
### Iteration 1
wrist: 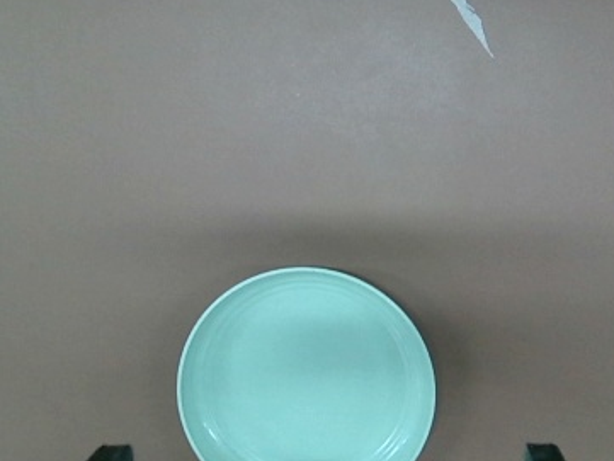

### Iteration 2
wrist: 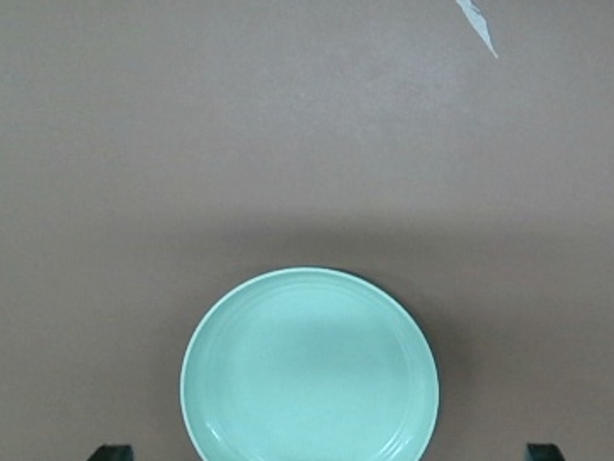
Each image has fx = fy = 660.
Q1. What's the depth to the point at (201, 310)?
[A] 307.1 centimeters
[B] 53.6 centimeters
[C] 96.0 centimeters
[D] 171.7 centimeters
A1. [B]

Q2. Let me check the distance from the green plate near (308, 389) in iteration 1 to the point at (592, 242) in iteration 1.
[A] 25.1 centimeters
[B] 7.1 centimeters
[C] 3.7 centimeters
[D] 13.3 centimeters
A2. [A]

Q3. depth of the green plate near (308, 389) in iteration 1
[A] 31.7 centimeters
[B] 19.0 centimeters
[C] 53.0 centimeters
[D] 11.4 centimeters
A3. [C]

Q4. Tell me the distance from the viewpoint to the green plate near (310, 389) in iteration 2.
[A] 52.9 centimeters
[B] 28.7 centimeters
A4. [A]

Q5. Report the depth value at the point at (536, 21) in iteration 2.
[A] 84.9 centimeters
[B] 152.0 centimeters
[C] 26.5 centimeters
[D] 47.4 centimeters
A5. [D]

